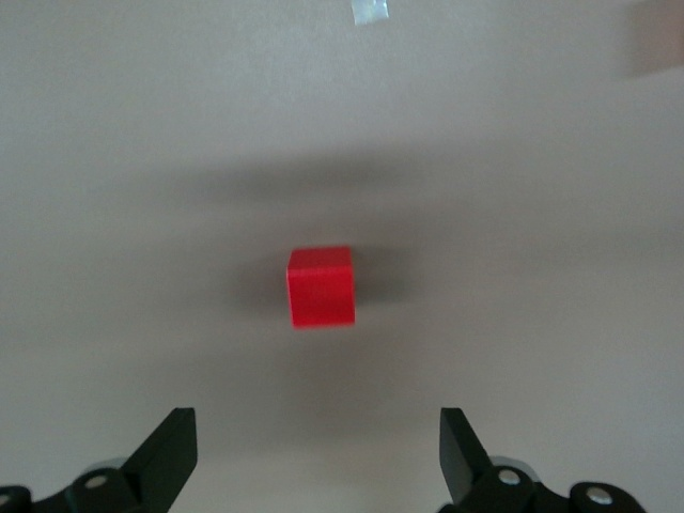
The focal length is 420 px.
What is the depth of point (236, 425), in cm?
40.4
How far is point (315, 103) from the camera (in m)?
0.304
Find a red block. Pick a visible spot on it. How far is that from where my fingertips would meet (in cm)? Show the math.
Where the fingertips would meet: at (319, 417), depth ~ 16.4 cm
Red block: at (319, 271), depth ~ 30.0 cm
Ahead = object depth - fingertip depth = 30.0 - 16.4 = 13.6 cm
Right of the fingertips ~ -0.9 cm
Down from the fingertips ~ -5.4 cm
Total distance = sqrt(ahead**2 + right**2 + down**2) = sqrt(13.6**2 + (-0.9)**2 + (-5.4)**2) = 14.7 cm
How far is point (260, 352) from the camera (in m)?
0.376
